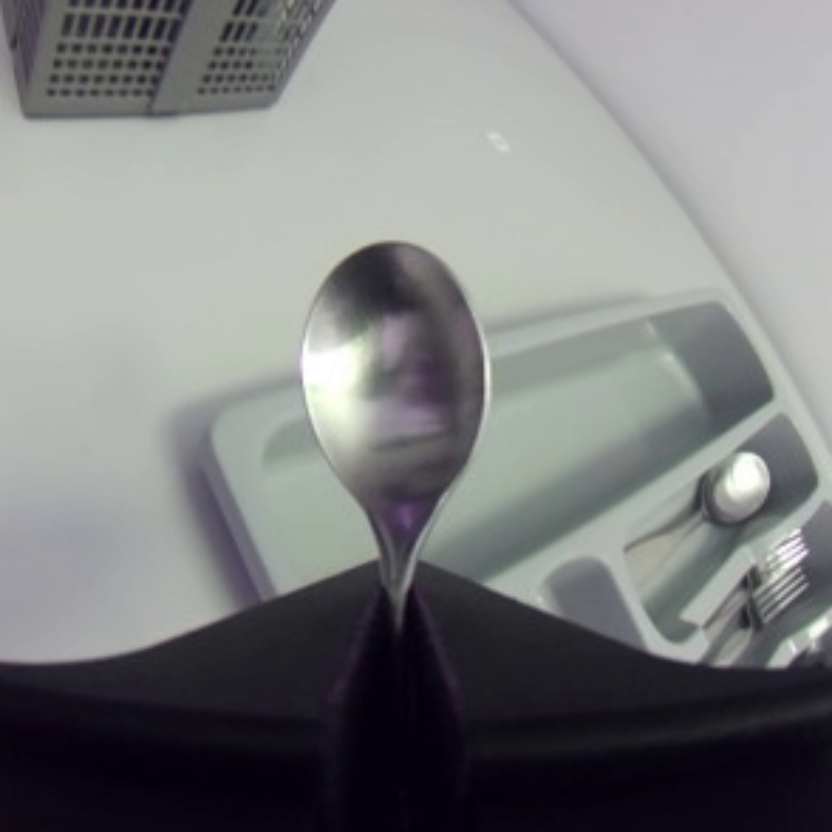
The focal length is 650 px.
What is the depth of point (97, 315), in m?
0.22
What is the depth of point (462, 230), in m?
0.36
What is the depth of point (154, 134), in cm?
27.5
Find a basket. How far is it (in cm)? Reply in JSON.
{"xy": [162, 15], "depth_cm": 22.9}
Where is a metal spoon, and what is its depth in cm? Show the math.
Position in the image: (394, 366)
Edge pixels: (327, 457), (488, 386)
Size in the image = sqrt((488 - 327)**2 + (457 - 386)**2) = 176 px
Real size ~ 2.5 cm
Depth = focal length * real size / size in the image = 650 * 2.5 / 176 = 9.2 cm
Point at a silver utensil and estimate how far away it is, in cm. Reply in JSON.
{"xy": [734, 488], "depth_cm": 35.8}
